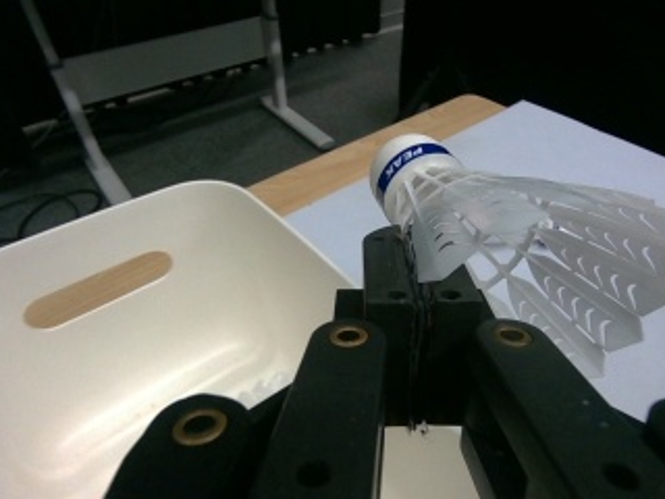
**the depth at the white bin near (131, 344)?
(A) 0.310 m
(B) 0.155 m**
A

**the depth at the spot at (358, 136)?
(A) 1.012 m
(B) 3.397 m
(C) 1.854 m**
C

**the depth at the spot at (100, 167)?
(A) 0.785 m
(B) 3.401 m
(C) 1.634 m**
C

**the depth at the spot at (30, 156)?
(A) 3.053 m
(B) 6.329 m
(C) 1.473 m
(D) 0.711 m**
C

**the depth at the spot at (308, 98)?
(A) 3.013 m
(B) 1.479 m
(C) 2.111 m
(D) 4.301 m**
C

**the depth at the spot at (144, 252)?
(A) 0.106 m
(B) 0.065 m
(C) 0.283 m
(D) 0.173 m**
C

